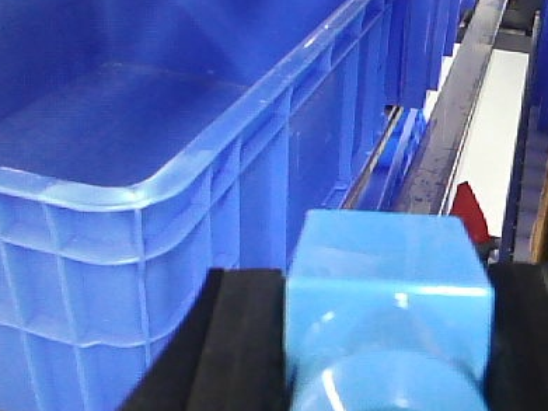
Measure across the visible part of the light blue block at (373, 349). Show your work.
Physical span ≈ 2.9 cm
Edges: (283, 349), (489, 349)
Span in the image = 489 − 283 = 206 px
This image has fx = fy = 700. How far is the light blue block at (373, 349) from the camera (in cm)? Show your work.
Distance = focal length × physical span ÷ span in the image = 700 × 2.9 ÷ 206 = 9.9 cm
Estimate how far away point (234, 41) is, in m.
0.696
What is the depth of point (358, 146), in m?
0.612
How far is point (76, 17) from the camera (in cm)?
67.0
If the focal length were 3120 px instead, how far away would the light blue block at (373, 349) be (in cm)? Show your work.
Distance = focal length × physical span ÷ span in the image = 3120 × 2.9 ÷ 206 = 43.9 cm
